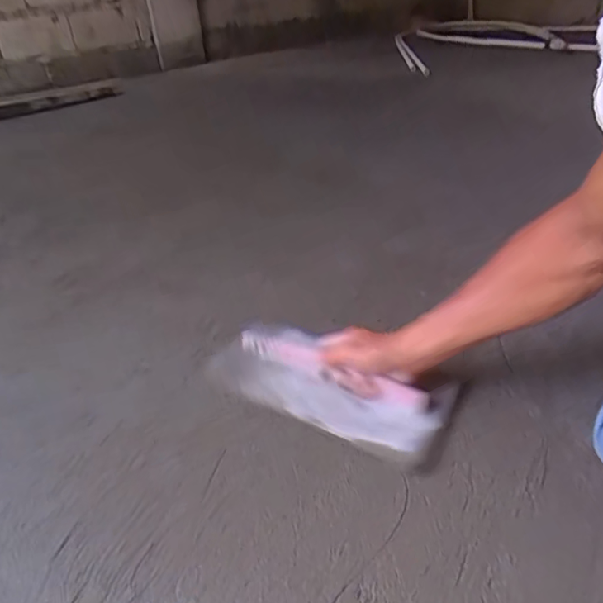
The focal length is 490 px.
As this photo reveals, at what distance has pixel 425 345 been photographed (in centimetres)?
54.9

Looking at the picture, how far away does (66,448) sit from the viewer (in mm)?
598

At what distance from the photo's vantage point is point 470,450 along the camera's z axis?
55.6 centimetres

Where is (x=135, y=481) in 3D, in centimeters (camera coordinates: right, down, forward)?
(-19.1, 20.9, 56.1)

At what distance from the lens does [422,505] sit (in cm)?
50.8

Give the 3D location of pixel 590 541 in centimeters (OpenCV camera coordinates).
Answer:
(27.8, 23.1, 46.7)

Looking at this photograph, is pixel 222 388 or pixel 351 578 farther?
pixel 222 388

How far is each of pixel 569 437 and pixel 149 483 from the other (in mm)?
485

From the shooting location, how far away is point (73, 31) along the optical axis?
2370 mm

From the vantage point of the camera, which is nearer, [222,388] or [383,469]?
[383,469]

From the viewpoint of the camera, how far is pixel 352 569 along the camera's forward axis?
46.1cm

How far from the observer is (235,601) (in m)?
0.447

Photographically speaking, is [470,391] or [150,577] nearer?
[150,577]

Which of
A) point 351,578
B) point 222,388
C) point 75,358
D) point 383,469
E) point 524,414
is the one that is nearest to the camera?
point 351,578

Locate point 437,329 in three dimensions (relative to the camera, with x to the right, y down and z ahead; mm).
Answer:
(152, 31, 542)

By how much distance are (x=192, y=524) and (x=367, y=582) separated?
0.617ft

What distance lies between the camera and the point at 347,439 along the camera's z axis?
1.889 feet

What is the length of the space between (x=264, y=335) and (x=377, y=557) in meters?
0.339

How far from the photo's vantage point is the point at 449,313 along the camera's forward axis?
21.17 inches

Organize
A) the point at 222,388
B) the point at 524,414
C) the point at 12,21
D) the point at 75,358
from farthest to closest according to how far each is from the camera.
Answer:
the point at 12,21, the point at 75,358, the point at 222,388, the point at 524,414

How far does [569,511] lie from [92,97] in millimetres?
2720

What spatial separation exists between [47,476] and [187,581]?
224 millimetres

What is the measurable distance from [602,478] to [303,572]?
1.074 ft
